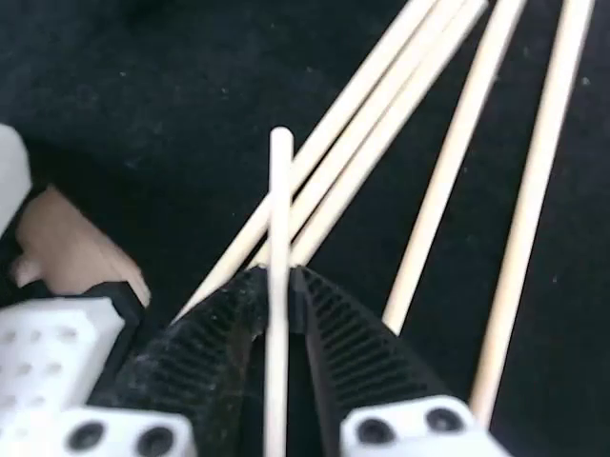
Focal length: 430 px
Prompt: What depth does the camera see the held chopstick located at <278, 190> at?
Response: I'd estimate 124 mm.

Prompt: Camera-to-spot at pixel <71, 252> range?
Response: The spot at pixel <71, 252> sits about 133 mm away.

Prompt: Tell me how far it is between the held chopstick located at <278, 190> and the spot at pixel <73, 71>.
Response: roughly 70 mm

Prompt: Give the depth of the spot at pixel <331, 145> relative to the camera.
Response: Its depth is about 122 mm.

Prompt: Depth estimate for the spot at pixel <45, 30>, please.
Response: About 127 mm from the camera.

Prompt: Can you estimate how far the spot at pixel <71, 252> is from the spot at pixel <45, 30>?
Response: They're about 66 mm apart.

